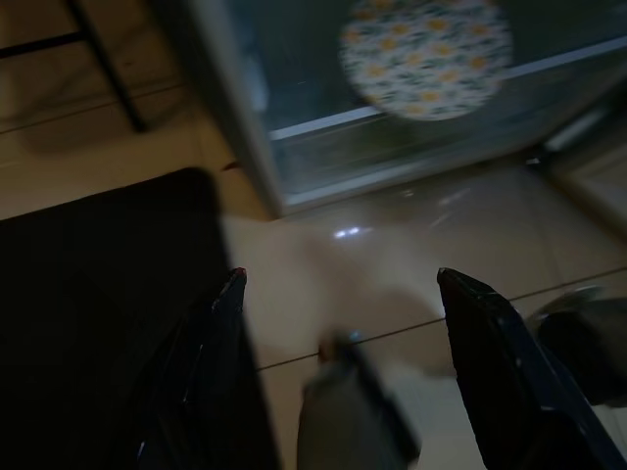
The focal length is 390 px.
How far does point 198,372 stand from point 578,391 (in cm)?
6.5

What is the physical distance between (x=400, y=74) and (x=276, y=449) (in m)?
0.539

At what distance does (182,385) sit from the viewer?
6.7 cm

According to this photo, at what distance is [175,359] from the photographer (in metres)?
0.072

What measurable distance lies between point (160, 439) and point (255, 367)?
1.948ft

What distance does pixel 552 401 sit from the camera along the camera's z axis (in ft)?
0.203

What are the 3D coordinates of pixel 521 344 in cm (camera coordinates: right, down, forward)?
(3.7, 1.9, 7.1)

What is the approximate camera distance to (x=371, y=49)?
35.8 cm

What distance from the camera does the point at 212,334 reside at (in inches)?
3.18

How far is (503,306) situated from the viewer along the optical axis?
0.260ft

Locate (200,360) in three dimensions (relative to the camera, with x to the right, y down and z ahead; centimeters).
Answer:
(-2.2, 2.3, 7.3)

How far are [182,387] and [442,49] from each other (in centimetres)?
38.0

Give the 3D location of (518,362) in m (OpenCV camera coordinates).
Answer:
(0.035, 0.022, 0.068)

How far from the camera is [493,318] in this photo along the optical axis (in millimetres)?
77

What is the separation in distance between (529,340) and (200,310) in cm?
6.5

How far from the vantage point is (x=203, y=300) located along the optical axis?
9.0 cm

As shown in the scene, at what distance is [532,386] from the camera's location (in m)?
0.064
